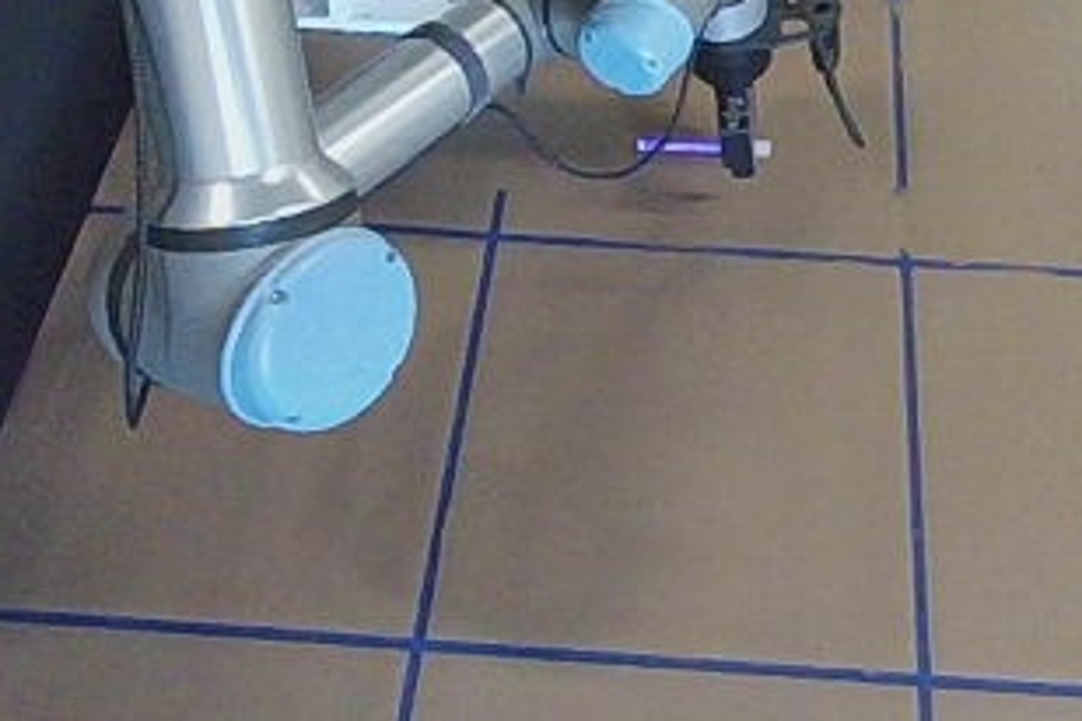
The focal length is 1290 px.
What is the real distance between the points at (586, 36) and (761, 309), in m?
0.354
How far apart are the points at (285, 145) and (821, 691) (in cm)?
59.7
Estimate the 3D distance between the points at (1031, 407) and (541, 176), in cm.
52.1
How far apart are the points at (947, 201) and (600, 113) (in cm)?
36.6
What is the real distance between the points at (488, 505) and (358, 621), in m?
0.139
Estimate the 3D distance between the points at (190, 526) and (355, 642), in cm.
18.0
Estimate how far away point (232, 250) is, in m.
0.674
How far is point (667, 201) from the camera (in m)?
1.278
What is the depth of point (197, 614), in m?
1.038
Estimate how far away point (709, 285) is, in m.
1.222
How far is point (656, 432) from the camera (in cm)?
113.0
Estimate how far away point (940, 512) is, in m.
1.087
